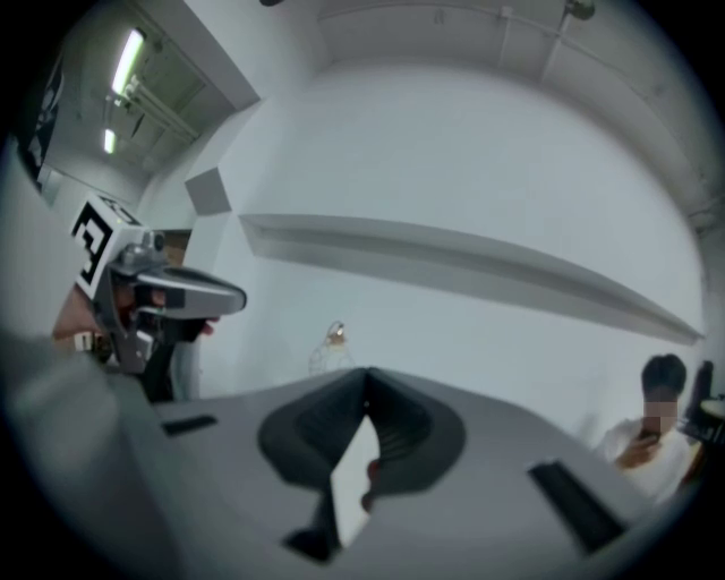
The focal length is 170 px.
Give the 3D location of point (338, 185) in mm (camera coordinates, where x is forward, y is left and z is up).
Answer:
(527, 93, 340)

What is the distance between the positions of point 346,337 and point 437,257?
449 mm

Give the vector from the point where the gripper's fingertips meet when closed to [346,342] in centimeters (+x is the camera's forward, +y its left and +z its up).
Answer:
(51.5, 6.6, -16.3)

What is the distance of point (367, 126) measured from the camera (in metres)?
0.549

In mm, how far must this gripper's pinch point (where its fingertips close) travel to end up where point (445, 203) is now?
508

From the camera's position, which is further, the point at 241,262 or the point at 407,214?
the point at 241,262

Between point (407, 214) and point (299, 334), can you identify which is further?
point (299, 334)

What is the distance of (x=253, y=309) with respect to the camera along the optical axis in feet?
2.430

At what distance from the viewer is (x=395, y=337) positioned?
0.586 metres

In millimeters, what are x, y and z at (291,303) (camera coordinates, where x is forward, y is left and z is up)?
(694, 316, -75)

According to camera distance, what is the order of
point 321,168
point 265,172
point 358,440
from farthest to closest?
point 265,172 → point 321,168 → point 358,440

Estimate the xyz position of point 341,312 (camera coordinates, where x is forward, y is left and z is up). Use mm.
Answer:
(641, 91, -102)

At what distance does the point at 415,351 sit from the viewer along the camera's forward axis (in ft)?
1.852

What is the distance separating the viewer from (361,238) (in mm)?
662

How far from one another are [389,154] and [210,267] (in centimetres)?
85.1

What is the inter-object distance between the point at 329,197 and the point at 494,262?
0.632m

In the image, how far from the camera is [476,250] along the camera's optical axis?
0.521m

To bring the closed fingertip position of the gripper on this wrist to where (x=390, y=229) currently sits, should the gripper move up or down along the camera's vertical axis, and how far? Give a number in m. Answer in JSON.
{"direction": "up", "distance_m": 0.236}

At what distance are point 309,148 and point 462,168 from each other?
60.3 centimetres

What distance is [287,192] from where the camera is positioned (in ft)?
1.883

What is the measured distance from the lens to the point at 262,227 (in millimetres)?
773

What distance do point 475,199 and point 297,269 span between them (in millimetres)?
708

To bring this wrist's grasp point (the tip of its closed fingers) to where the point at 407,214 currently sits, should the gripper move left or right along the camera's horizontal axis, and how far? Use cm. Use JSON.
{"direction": "right", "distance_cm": 12.7}

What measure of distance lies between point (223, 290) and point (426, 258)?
593mm

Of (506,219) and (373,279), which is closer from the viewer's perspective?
(506,219)

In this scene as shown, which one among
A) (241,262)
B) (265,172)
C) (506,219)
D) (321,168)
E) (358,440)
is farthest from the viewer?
(241,262)

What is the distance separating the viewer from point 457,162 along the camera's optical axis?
453 millimetres
